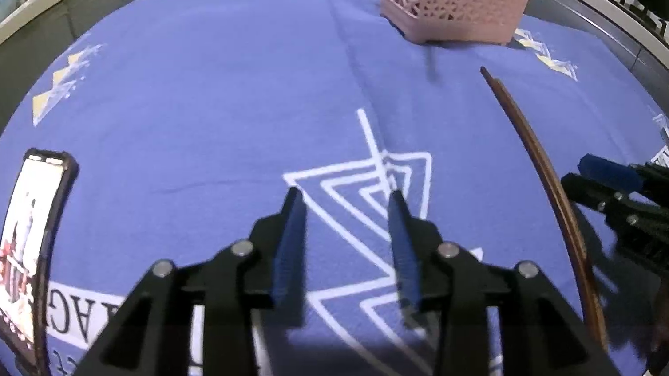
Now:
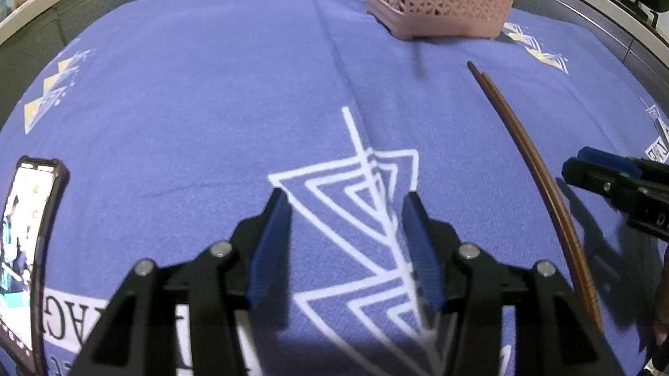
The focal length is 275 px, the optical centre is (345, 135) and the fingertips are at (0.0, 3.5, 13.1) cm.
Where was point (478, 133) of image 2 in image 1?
[490, 137]
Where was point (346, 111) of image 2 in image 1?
[361, 113]
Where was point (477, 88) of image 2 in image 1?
[490, 93]
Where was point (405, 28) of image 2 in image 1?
[419, 31]
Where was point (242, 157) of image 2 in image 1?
[258, 156]
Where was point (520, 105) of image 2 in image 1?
[531, 111]
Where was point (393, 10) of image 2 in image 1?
[407, 14]
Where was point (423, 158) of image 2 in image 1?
[437, 161]
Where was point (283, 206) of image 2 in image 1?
[299, 205]
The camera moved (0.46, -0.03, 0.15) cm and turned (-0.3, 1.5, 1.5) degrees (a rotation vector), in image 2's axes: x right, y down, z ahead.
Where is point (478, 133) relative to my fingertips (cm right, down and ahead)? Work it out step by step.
In image 1: (490, 137)
Lens distortion: too large to triangulate
Depth by eye ≈ 17.1 cm
Right of the camera ≈ 9.0 cm
Down from the camera ≈ -0.1 cm
Offset = (right, down, depth) − fingertips = (9.0, -0.1, 17.1) − (0.0, 3.5, 13.1) = (9.0, -3.6, 4.0) cm
Would the fingertips close on that exact spot? no
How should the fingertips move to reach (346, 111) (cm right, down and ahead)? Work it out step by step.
In image 1: (361, 113)
Lens distortion: small
Corrected for the turn = (361, 113) rotated by (0.3, -1.5, -1.5) degrees = (353, 111)
Parallax in x = 353 − 346 = 7 px, too small to triangulate
Depth by eye ≈ 16.9 cm
Right of the camera = (x − centre x) × depth / focal length = (346 − 345) × 16.9 / 275 = 0.1 cm
Down from the camera = (y − centre y) × depth / focal length = (111 − 135) × 16.9 / 275 = -1.5 cm
Offset = (right, down, depth) − fingertips = (0.1, -1.5, 16.9) − (0.0, 3.5, 13.1) = (0.1, -5.0, 3.8) cm
Would the fingertips close on that exact spot? no
